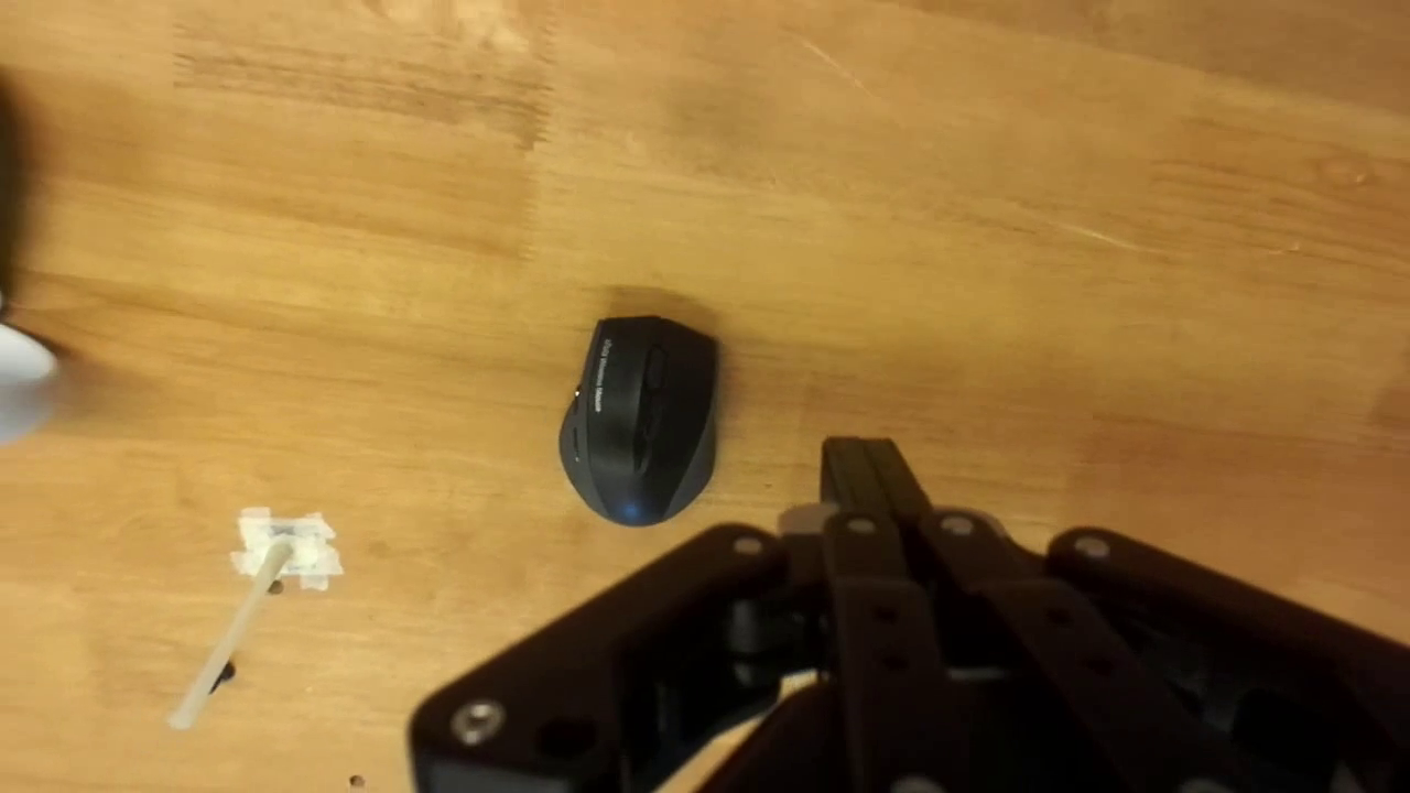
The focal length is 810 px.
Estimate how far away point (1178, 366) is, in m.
0.392
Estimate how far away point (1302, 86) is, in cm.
34.4
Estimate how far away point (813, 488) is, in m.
0.399
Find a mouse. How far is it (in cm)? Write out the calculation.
Pixel: (639, 422)
Edges: (634, 525), (642, 316)
Span in pixels = sqrt((642 - 634)^2 + (525 - 316)^2) = 209 px
Real span ≈ 9.3 cm
Depth = focal length * real span / span in pixels = 810 * 9.3 / 209 = 36.0 cm
